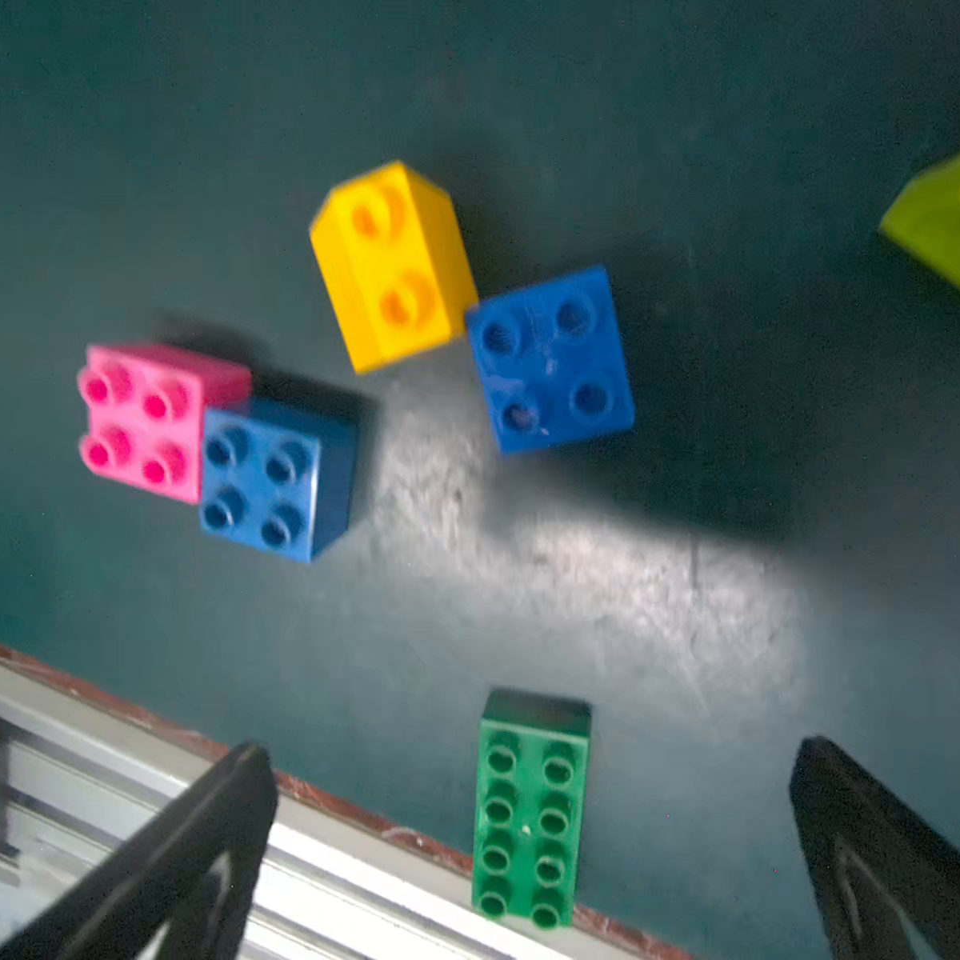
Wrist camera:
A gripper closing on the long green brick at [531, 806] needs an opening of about 1.2 in.
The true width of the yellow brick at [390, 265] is 1.3 in.
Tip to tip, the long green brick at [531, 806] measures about 2.6 in.
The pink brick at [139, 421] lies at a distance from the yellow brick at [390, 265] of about 3.2 in.
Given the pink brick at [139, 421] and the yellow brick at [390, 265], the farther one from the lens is the pink brick.
